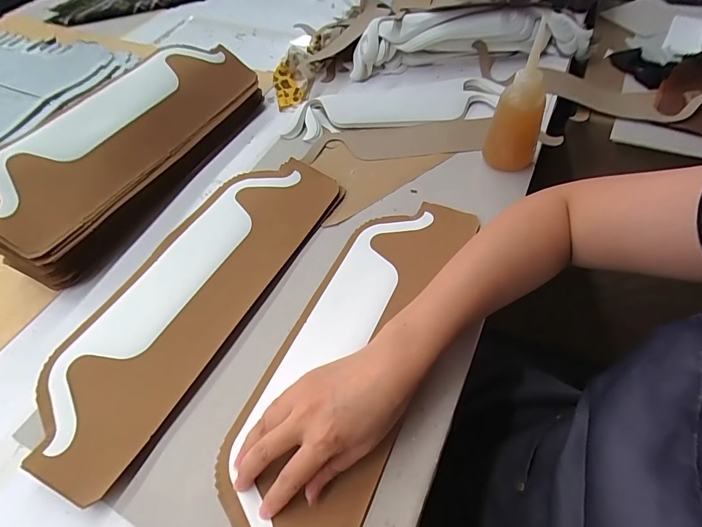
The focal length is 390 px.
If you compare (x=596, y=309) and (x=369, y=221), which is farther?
(x=596, y=309)

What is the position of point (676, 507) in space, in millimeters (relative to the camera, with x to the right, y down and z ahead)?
(184, 138, 218)

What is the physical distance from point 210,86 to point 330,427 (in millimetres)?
538

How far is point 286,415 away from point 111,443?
0.171m

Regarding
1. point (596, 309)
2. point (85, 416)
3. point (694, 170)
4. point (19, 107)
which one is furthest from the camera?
point (596, 309)

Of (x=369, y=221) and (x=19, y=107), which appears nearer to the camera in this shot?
(x=369, y=221)

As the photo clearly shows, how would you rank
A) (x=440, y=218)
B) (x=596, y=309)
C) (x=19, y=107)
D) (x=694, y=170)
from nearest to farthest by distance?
(x=694, y=170) → (x=440, y=218) → (x=19, y=107) → (x=596, y=309)

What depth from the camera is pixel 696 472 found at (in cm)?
21.5

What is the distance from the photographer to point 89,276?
1.513 feet

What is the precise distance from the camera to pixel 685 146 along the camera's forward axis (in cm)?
57.6

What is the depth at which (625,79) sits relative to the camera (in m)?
0.679

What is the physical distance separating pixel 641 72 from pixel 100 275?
2.971 feet

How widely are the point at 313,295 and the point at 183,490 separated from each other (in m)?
0.211

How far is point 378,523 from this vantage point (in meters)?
0.301

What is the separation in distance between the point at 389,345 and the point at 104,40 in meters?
0.821

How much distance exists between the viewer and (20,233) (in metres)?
0.407

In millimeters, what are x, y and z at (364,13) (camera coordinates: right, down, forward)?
(29, -533, 829)

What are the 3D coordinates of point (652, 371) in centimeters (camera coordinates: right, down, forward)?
(21.1, 7.6, 27.0)

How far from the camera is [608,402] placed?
0.290 meters

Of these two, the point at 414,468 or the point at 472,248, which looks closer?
the point at 414,468

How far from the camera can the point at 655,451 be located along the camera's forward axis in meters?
0.244

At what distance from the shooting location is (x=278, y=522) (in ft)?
0.992

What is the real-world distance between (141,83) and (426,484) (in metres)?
0.598
